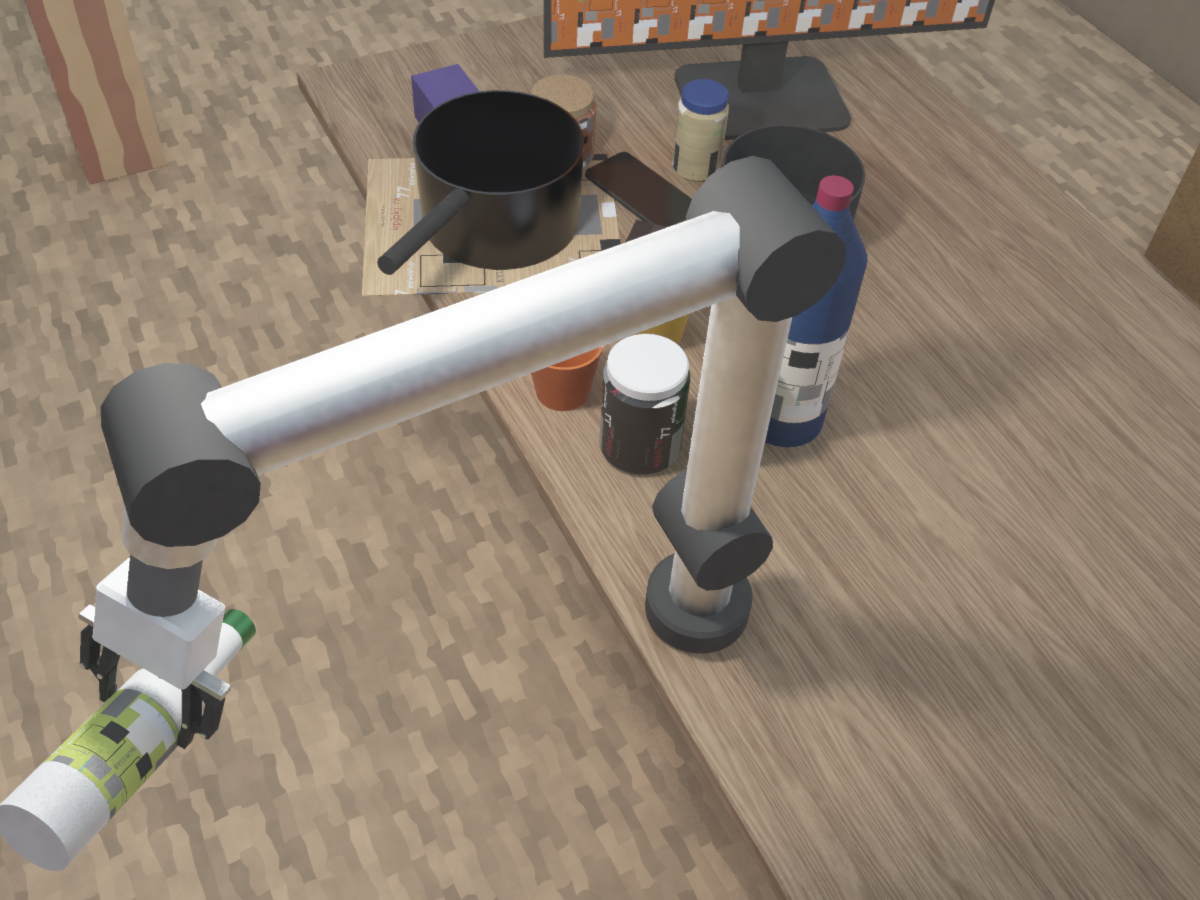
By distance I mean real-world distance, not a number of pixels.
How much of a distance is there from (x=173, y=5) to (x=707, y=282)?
257.3 cm

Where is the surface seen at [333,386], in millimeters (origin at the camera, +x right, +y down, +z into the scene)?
(-158, -38, 733)

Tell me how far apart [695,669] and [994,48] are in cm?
231.4

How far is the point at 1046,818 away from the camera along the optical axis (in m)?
1.055

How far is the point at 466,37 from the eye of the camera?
1.784m

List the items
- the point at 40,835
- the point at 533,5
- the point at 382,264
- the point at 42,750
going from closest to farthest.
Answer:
the point at 40,835, the point at 382,264, the point at 42,750, the point at 533,5

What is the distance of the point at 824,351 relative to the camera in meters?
1.202

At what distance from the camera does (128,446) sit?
70.7 centimetres

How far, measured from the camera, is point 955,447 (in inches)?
51.96

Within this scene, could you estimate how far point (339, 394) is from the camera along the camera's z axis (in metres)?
0.733

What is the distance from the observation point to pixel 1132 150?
2.706m

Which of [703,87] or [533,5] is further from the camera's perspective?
[533,5]

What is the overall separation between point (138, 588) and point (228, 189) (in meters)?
1.876

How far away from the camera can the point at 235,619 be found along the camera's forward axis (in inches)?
38.49

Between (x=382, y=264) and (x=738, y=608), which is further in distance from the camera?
(x=382, y=264)

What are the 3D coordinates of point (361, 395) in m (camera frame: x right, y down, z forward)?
(-0.143, -0.033, 0.737)

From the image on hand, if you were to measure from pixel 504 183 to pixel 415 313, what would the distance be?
2.509 feet
